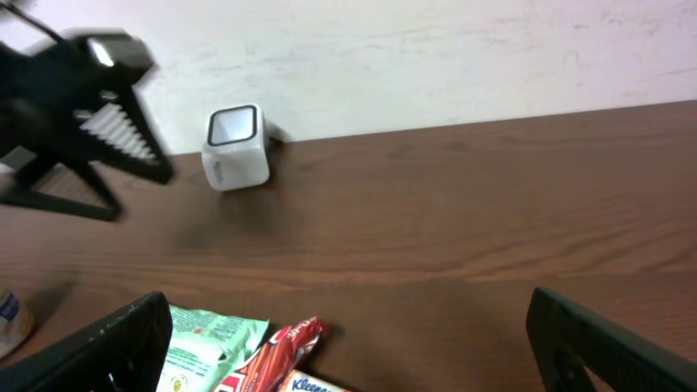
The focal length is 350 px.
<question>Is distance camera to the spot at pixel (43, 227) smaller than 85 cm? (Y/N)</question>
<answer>Y</answer>
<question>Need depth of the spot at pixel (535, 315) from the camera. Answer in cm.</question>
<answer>I'd estimate 9.2 cm.</answer>
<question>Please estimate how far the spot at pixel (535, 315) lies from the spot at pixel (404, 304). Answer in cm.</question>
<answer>Around 20.8 cm.</answer>
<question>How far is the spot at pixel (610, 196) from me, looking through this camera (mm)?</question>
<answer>It's 364 mm away.</answer>
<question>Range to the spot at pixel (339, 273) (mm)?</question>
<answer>Maybe 333 mm.</answer>
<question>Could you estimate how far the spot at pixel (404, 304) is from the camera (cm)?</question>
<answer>Close to 29.2 cm.</answer>
